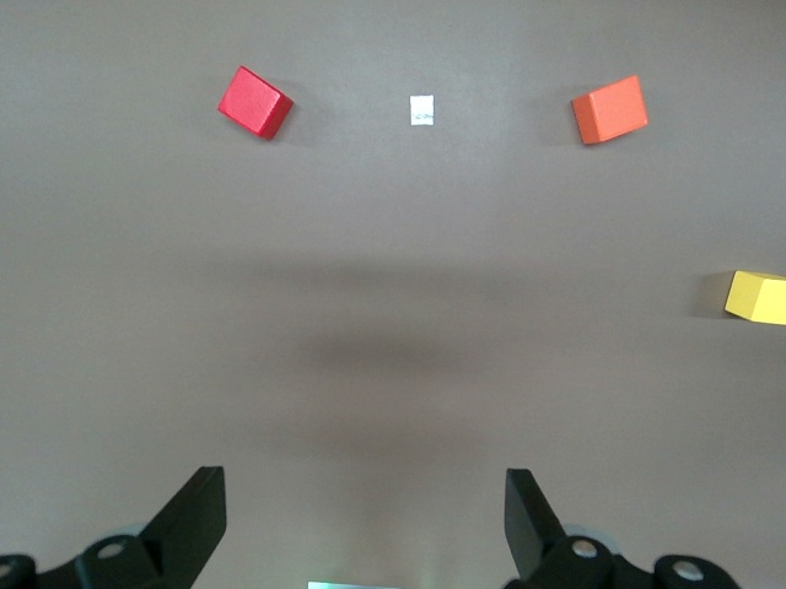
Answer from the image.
Ignore everything else; how wide is the angle? Reply in plain English.
Answer: The angle is approximately 2.4 inches in width.
How far is the angle from me, looking through this camera? Reply in plain English.
Answer: The distance between the camera and the angle comes out to 18.3 inches.
